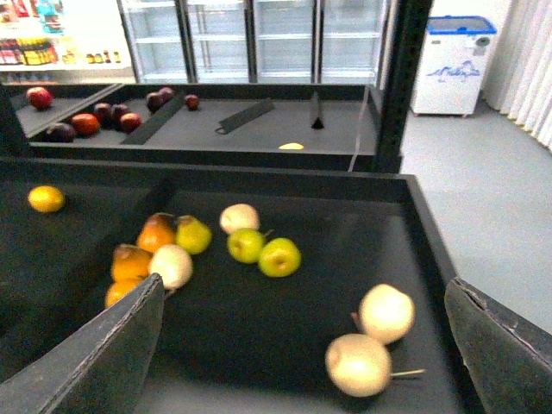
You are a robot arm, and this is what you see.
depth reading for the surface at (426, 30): 27.8 inches
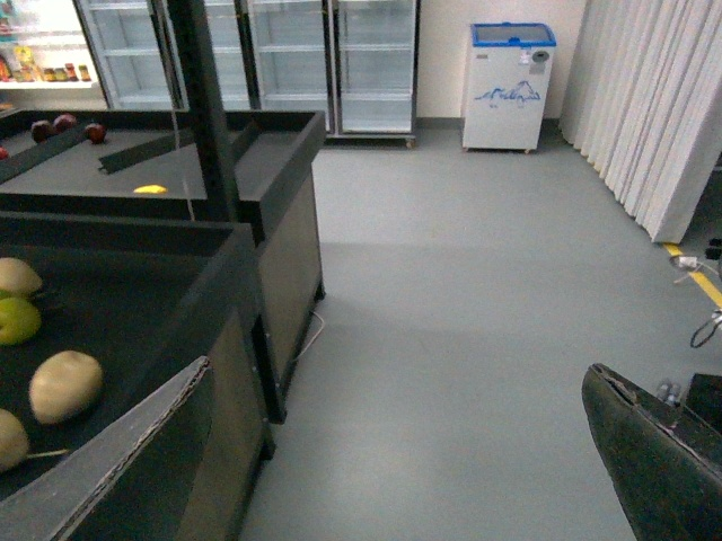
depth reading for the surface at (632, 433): 3.3 inches
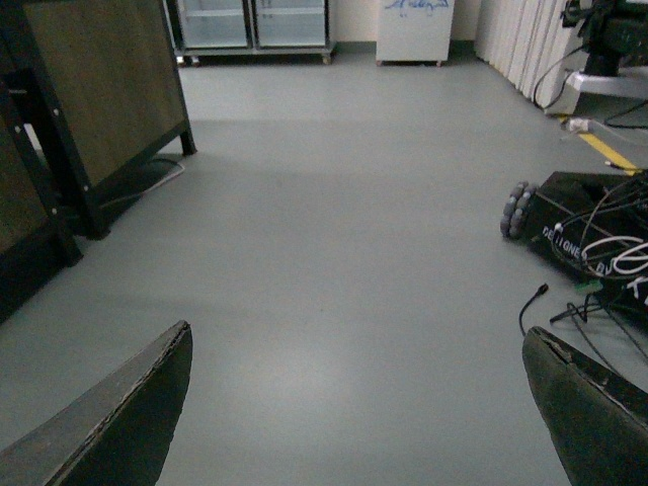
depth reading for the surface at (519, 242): 43.5 inches
